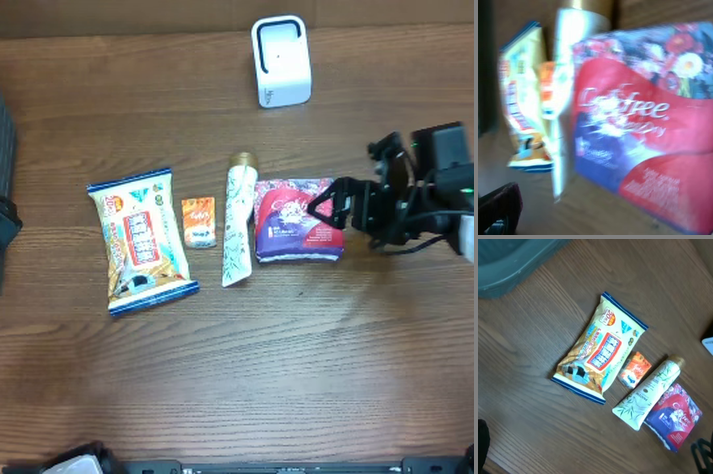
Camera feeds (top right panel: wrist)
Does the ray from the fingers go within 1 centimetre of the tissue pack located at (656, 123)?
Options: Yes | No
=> No
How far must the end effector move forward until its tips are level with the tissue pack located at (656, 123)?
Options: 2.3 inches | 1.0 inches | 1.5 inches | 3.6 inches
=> 1.5 inches
